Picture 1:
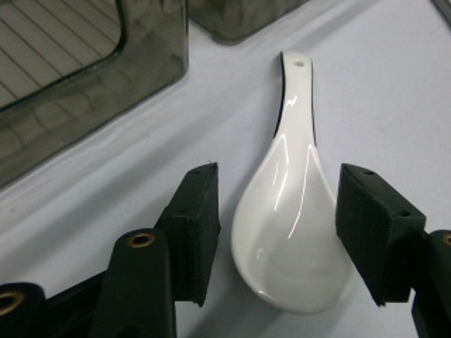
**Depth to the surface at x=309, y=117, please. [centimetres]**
12.8

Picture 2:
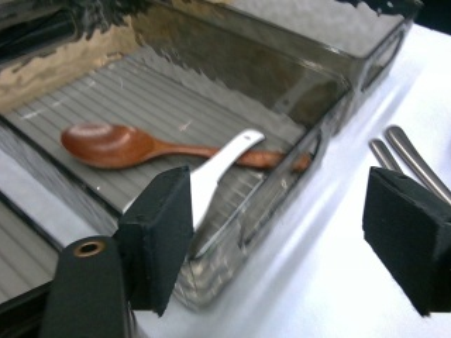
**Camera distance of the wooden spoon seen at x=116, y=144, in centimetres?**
23.2

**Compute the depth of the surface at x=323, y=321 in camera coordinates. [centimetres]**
17.1

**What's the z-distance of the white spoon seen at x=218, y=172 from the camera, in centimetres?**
22.0

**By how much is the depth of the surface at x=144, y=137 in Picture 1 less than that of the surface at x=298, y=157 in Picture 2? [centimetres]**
3.0

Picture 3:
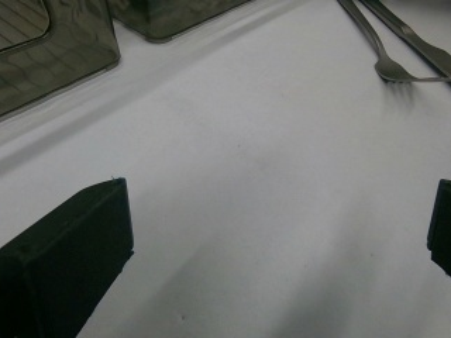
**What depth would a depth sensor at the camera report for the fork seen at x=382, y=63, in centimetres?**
21.2

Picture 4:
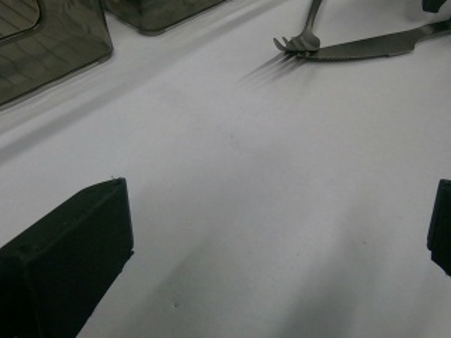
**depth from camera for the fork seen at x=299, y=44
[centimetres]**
21.4

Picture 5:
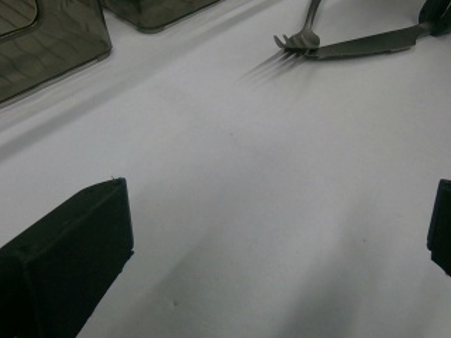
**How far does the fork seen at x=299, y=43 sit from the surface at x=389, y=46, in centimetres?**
6.9

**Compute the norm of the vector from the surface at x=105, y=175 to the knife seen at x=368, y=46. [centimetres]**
19.5

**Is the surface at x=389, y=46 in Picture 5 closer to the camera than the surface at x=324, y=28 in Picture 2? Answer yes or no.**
Yes.

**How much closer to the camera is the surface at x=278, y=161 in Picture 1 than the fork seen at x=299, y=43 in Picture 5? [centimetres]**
9.5

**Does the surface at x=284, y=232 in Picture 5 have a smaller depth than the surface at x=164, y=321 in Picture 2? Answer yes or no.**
Yes.

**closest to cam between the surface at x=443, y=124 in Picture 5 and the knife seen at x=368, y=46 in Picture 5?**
surface at x=443, y=124 in Picture 5

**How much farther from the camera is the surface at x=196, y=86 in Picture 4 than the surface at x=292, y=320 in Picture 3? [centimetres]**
7.3

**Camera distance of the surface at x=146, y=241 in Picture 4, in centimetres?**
12.7

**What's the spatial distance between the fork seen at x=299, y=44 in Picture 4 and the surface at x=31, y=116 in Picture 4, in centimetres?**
17.1

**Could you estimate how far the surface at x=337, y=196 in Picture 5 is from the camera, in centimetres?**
14.1

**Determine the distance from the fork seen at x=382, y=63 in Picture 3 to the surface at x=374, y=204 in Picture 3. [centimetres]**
12.4

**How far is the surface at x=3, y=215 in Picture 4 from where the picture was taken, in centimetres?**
13.2

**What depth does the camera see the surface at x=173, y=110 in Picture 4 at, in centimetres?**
17.2

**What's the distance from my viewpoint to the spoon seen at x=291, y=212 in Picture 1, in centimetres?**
10.4

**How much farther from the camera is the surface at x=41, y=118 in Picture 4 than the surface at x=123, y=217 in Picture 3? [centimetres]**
8.2

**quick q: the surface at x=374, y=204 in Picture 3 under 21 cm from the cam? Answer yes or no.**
Yes.

